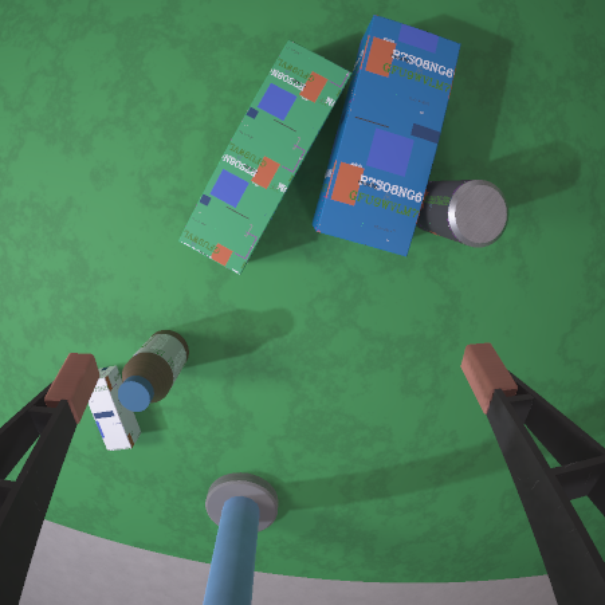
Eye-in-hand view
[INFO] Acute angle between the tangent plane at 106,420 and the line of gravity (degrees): 90
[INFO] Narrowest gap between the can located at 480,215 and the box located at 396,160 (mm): 7
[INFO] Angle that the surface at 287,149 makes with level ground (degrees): 0
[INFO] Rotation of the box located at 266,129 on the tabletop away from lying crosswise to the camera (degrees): 61
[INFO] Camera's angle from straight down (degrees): 14
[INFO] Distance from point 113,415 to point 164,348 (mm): 114
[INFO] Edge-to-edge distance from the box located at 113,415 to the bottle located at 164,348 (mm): 43
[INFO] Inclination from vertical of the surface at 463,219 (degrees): 89
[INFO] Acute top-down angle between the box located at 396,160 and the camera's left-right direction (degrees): 74
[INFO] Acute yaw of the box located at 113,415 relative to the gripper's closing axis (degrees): 78
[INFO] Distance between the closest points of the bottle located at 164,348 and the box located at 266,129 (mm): 106
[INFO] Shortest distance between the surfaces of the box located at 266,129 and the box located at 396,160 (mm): 4
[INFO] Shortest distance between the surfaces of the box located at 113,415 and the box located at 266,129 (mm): 180
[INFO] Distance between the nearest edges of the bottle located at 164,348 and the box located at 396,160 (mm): 186
